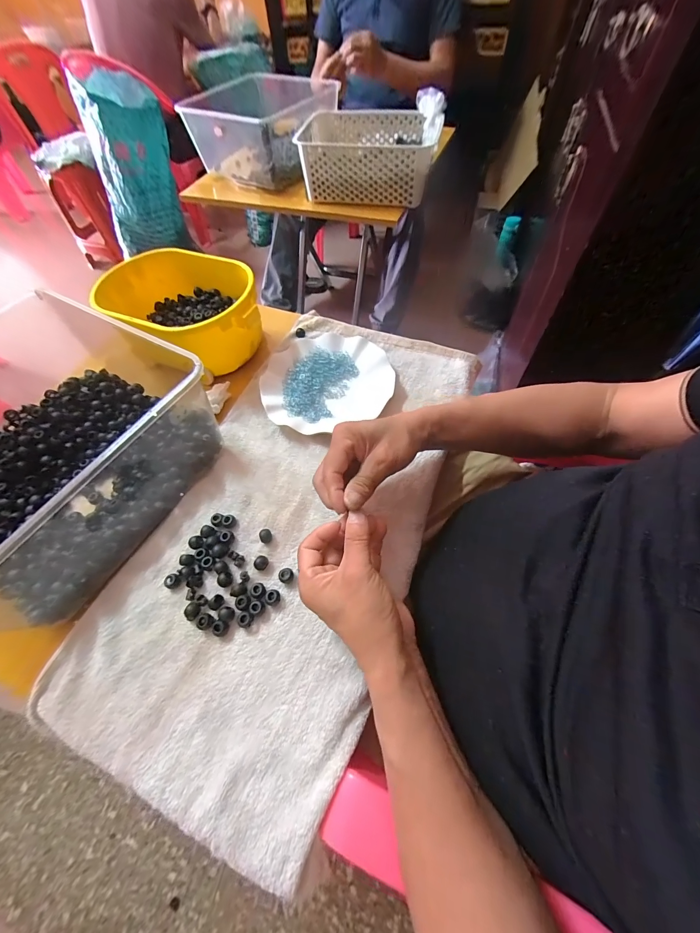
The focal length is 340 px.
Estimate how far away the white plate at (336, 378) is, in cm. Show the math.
Edge pixels: (259, 384), (395, 384)
Real size ≈ 19.7 cm
Apparent size = 395 - 259 = 136 px
Distance = focal length * real size / apparent size = 340 * 19.7 / 136 = 49.2 cm
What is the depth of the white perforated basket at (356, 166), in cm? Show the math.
Edge pixels: (293, 140), (437, 140)
Real size ≈ 34.6 cm
Apparent size = 437 - 293 = 144 px
Distance = focal length * real size / apparent size = 340 * 34.6 / 144 = 81.7 cm
